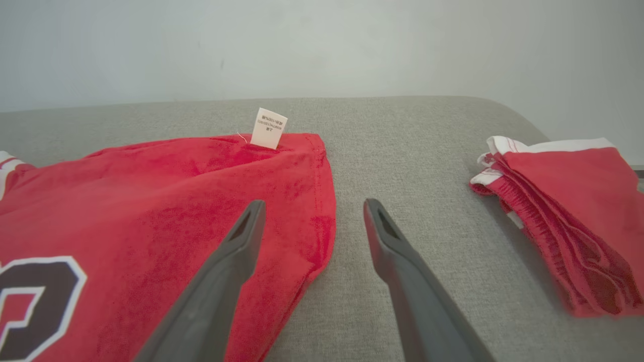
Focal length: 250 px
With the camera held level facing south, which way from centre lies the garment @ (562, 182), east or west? West.
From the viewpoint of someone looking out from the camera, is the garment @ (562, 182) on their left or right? Right.
